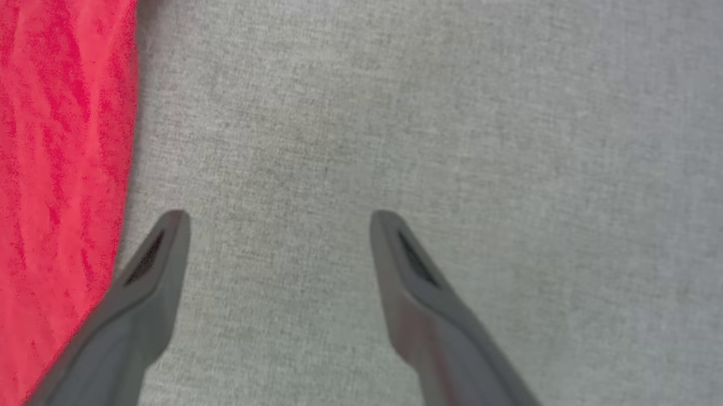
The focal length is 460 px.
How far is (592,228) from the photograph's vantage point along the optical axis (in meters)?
0.184

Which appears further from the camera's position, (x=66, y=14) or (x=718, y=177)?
(x=718, y=177)

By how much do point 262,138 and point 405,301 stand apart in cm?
9.2

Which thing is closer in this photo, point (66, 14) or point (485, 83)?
point (66, 14)

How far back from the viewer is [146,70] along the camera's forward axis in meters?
0.151

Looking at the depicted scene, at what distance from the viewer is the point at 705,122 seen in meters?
0.198

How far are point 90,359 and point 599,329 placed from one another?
0.173 meters

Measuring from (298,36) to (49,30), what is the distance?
8.6 centimetres

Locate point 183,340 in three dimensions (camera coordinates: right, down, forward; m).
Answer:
(-0.060, 0.047, 0.149)

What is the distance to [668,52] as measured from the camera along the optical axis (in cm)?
19.7

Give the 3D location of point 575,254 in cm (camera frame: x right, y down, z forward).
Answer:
(7.5, 1.9, 18.2)

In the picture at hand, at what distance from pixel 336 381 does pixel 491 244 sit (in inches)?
2.84

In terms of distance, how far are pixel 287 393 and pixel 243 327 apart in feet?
0.088

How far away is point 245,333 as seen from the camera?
0.154m

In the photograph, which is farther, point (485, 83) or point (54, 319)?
point (485, 83)

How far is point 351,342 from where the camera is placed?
0.162 meters

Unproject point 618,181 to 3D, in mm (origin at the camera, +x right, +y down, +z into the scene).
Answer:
(92, -8, 188)

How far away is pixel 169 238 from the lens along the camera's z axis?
91 millimetres

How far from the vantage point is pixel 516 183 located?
179 millimetres

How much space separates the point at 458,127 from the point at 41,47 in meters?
0.148

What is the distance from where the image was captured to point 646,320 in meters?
0.187
